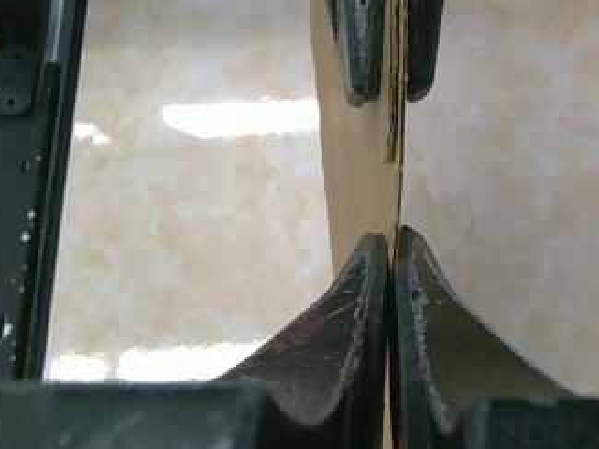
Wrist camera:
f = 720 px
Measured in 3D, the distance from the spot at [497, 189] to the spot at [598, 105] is 4.2 inches.
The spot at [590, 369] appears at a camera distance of 19.0 inches.
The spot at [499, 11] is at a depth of 22.1 inches.
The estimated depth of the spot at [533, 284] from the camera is 19.8 inches.
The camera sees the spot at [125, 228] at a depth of 22.0 inches.
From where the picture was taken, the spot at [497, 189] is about 20.6 inches away.
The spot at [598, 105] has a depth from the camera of 20.8 inches.
